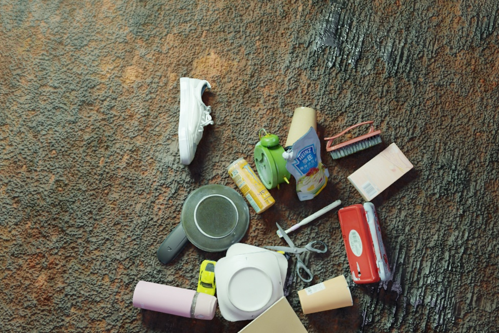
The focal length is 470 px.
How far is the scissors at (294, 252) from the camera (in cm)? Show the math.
Edge pixels: (276, 223), (327, 249)
Physical size across the view ≈ 14.8 cm
Size in pixels = sqrt((327 - 276)^2 + (249 - 223)^2) = 57 px
Depth = focal length * physical size / size in pixels = 470 * 14.8 / 57 = 122.0 cm
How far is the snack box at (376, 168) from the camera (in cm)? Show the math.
Edge pixels: (357, 190), (404, 155)
Physical size across the view ≈ 15.8 cm
Size in pixels = sqrt((404 - 357)^2 + (190 - 155)^2) = 59 px
Depth = focal length * physical size / size in pixels = 470 * 15.8 / 59 = 125.9 cm
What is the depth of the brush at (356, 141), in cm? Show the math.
Edge pixels: (326, 149), (380, 130)
Physical size across the view ≈ 15.3 cm
Size in pixels = sqrt((380 - 326)^2 + (149 - 130)^2) = 57 px
Depth = focal length * physical size / size in pixels = 470 * 15.3 / 57 = 126.2 cm
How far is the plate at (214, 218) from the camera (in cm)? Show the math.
Edge pixels: (180, 218), (250, 218)
Physical size across the view ≈ 18.0 cm
Size in pixels = 250 - 180 = 70 px
Depth = focal length * physical size / size in pixels = 470 * 18.0 / 70 = 120.9 cm
